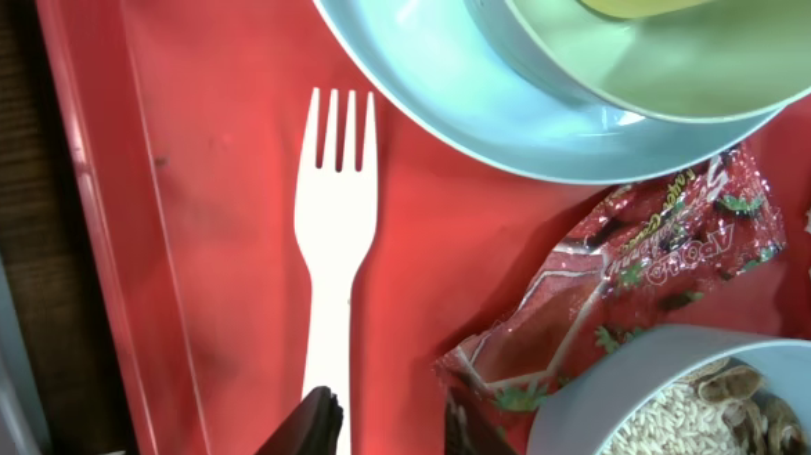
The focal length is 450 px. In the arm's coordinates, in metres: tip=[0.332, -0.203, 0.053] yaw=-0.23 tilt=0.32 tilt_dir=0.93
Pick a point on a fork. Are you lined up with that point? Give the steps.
Fork: pixel (341, 249)
Where the gripper would land: (366, 321)
Gap right in the image ≈ -0.008 m
Gap up in the image ≈ 0.025 m
Image right, in the arm's axes = (cos(yaw), sin(yaw)) = (cos(-0.23), sin(-0.23)) = (0.974, -0.228)
Image up, in the arm's axes = (-sin(yaw), cos(yaw)) = (0.228, 0.974)
Move = gap right × image right + gap up × image up = -0.008 × (0.974, -0.228) + 0.025 × (0.228, 0.974) = (-0.002, 0.026) m
Target = tip + move = (0.332, -0.203) + (-0.002, 0.026) = (0.330, -0.177) m
Length of the move = √((-0.002)² + 0.026²) = 0.026 m
Lined up (within 0.02 m)? 0.026 ≥ 0.02, so no
